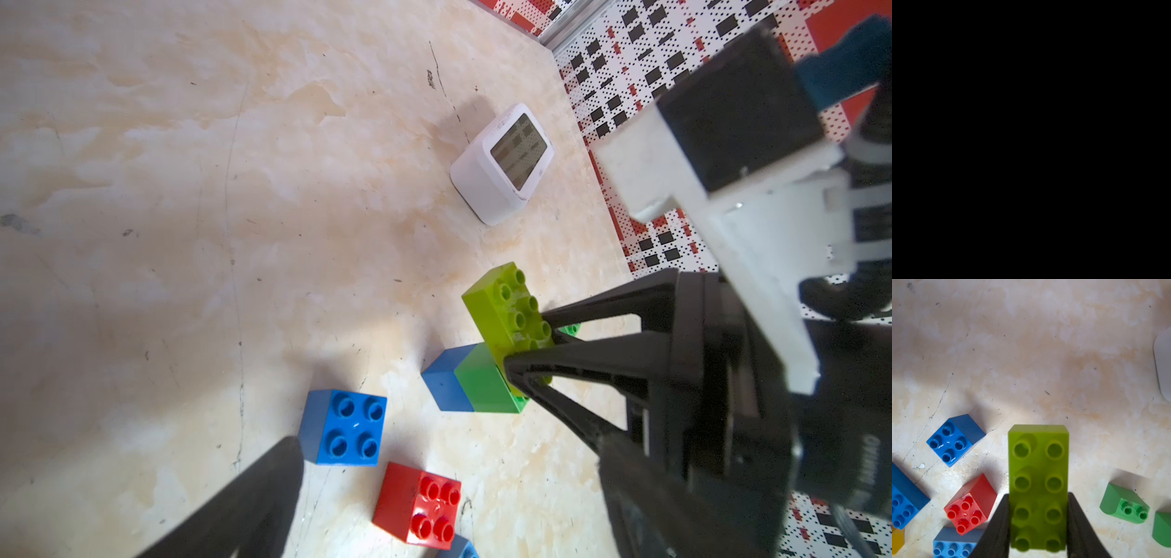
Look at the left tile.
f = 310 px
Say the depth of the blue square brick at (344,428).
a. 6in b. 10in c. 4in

a.

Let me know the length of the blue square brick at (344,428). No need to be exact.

2in

